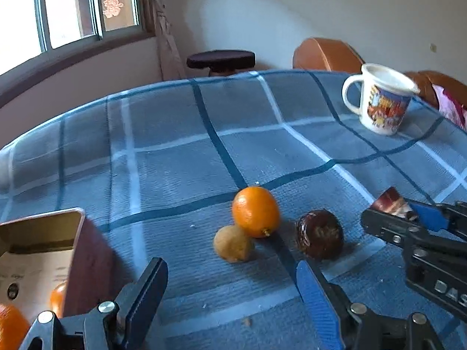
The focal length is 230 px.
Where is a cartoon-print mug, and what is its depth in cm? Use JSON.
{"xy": [388, 91], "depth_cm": 24.4}
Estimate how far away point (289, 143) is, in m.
0.269
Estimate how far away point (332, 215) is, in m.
0.161
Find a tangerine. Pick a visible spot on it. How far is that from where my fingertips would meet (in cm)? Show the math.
Where the fingertips would meet: pixel (230, 261), depth ≈ 13.1 cm
Tangerine: pixel (256, 212), depth ≈ 16.2 cm
Forward = object depth − fingertip depth = 16.2 − 13.1 = 3.1 cm
Right of the fingertips ≈ 1.9 cm
Down from the fingertips ≈ -2.7 cm
Total distance = √(forward² + right² + down²) = √(3.1² + 1.9² + (-2.7)²) = 4.5 cm
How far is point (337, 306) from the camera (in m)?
0.074
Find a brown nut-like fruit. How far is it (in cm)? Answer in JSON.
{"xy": [320, 234], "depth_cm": 15.0}
